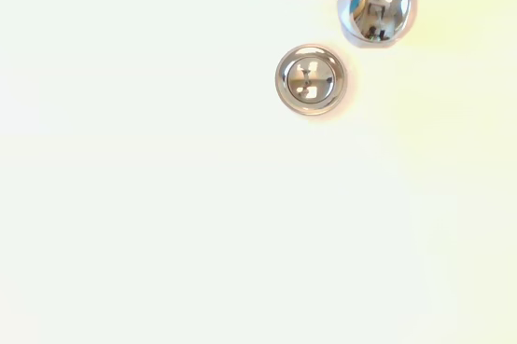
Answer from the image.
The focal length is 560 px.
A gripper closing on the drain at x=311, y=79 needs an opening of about 58 mm.
